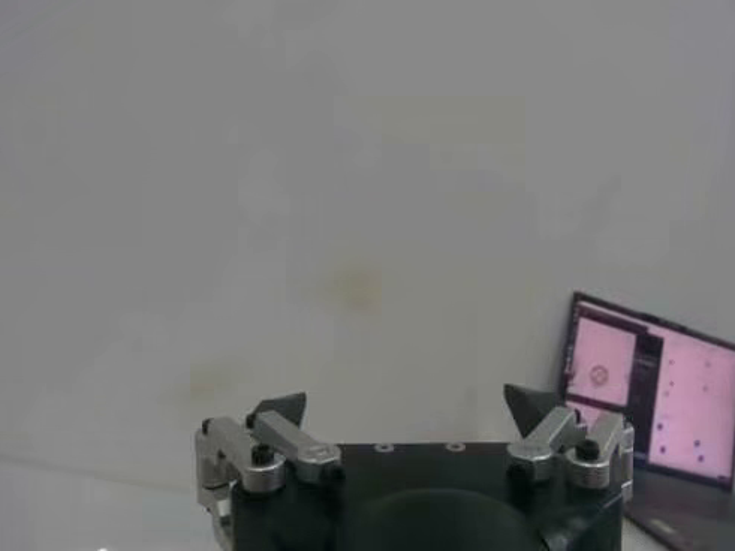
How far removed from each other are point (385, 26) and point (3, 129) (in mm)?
508

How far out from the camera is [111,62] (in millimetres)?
644

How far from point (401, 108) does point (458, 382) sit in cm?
40.6

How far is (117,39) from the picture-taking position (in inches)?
25.43

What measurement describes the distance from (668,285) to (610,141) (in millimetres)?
254

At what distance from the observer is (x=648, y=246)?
786 mm

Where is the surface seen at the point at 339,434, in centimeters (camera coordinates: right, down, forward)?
(-3.9, 22.3, 69.4)

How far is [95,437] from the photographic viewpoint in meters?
0.637

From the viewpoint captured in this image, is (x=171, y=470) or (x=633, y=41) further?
(x=633, y=41)

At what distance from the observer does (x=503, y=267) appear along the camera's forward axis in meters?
0.738

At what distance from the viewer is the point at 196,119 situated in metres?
0.662

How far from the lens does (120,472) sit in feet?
2.100

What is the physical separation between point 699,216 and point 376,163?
21.85 inches

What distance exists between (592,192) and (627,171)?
0.247 feet

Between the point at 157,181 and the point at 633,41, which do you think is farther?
the point at 633,41

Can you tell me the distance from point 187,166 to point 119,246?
134 millimetres

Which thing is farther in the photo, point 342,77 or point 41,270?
point 342,77

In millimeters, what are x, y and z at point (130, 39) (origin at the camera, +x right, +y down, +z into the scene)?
(-303, -303, 649)

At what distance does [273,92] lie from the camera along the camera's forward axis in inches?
26.75

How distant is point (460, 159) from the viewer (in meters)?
0.726

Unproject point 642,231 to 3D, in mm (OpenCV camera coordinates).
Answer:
(447, -72, 784)
